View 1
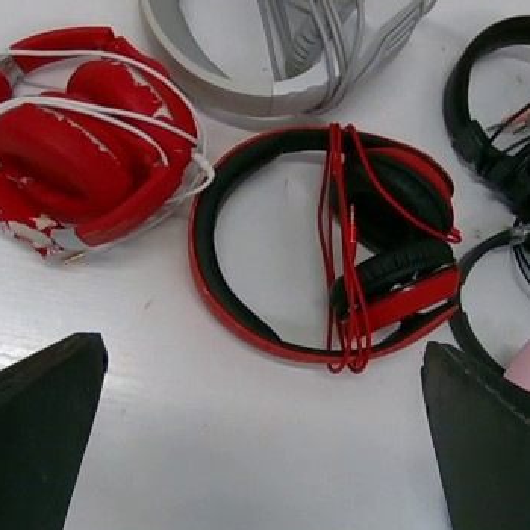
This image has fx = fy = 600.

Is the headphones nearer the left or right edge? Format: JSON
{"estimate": "left"}
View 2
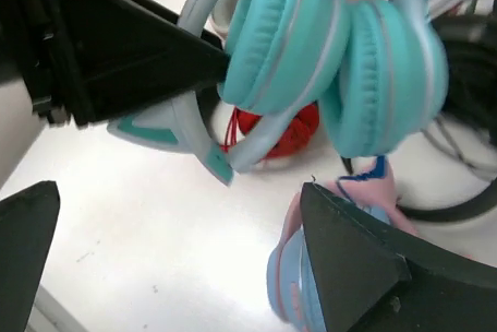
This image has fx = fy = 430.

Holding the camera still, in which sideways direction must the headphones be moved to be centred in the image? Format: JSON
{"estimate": "left"}
